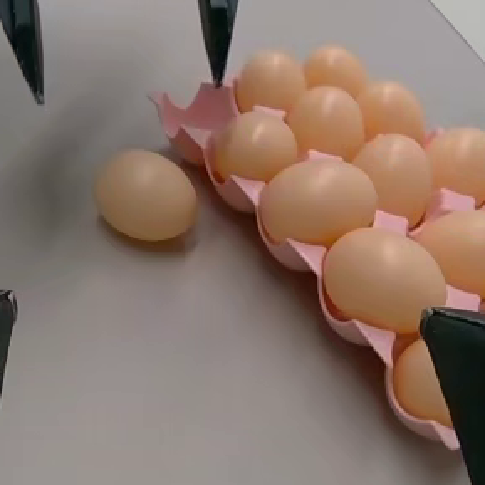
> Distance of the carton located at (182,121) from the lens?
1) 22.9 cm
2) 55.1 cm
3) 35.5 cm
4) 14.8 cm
3
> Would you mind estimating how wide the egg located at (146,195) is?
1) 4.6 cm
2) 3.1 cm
1
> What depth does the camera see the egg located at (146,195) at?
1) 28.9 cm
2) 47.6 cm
1
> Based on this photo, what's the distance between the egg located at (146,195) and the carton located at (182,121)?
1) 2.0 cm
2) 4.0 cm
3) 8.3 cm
3
